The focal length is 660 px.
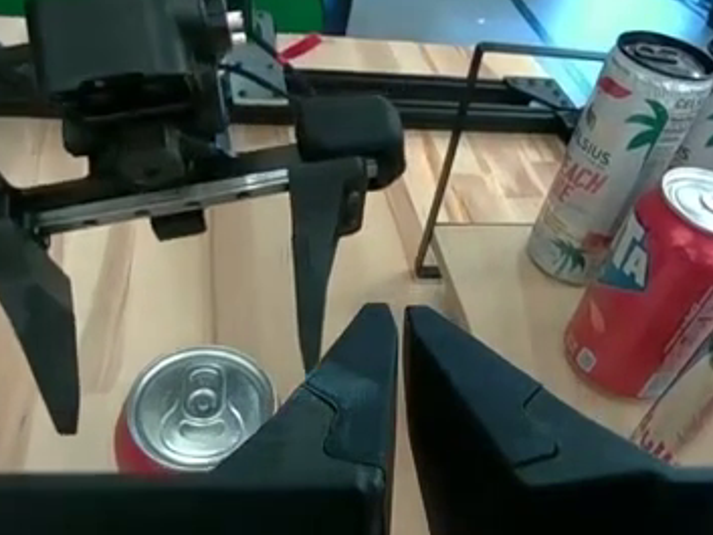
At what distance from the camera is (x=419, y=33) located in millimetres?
2698

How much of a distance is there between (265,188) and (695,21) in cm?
375.0

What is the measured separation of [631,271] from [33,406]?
0.326 metres

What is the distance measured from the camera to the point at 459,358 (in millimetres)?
84

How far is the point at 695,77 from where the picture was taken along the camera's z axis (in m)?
0.338

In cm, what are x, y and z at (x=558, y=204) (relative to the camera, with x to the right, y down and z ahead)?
(12.7, -4.0, 41.2)

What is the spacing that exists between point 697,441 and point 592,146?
192 millimetres

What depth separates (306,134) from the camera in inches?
9.42

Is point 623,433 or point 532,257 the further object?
point 532,257

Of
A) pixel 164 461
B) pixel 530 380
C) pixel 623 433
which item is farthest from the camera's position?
pixel 623 433

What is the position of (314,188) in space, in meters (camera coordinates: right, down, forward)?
(-0.015, -0.029, 0.237)

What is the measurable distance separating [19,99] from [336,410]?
1.876ft

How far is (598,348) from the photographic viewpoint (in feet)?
1.182

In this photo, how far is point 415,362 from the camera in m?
0.091

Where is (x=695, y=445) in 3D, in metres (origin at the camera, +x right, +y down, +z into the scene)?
(0.120, 0.063, 0.237)

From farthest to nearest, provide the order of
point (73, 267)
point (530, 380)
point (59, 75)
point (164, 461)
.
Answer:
1. point (73, 267)
2. point (164, 461)
3. point (59, 75)
4. point (530, 380)

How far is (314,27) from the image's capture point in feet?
5.082

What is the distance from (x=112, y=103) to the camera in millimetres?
219

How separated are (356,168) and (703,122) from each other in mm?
241

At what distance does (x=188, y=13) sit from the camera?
19.4cm

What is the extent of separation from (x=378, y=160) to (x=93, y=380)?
0.233 m

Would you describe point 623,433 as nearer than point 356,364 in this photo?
No

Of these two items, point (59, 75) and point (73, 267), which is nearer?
point (59, 75)
